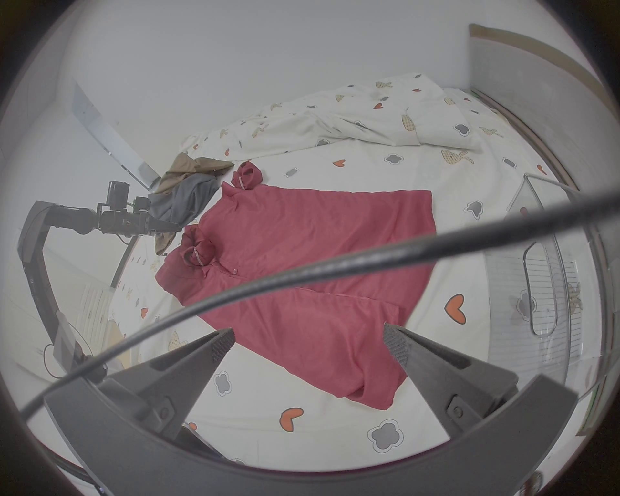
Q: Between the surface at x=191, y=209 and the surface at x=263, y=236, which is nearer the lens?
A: surface at x=263, y=236
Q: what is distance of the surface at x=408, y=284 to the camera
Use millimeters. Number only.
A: 201
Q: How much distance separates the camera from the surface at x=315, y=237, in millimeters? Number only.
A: 314
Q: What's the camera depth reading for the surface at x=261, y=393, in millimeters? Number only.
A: 208
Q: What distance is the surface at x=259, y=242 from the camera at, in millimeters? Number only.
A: 359
